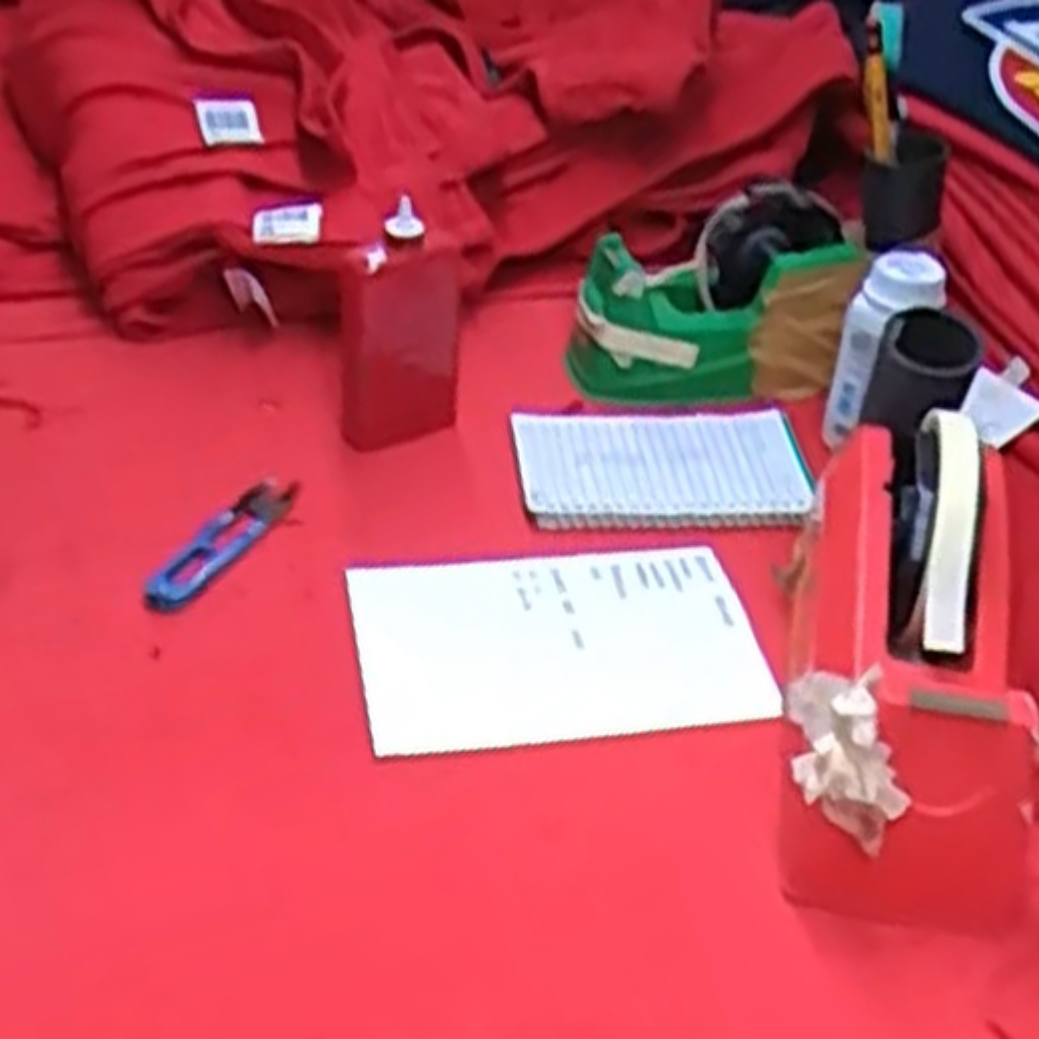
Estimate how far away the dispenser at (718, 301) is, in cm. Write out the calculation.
Endpoints: (577, 290), (856, 290)
True size ≈ 14.3 cm
Size in the image = 856 − 577 = 279 px
Focal length ≈ 1510 px
Depth = focal length × true size ÷ size in the image = 1510 × 14.3 ÷ 279 = 77.4 cm
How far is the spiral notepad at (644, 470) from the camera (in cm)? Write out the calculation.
Endpoints: (517, 472), (808, 469)
True size ≈ 13.9 cm
Size in the image = √((808 − 517)² + (472 − 469)²) = 291 px
Depth = focal length × true size ÷ size in the image = 1510 × 13.9 ÷ 291 = 72.1 cm
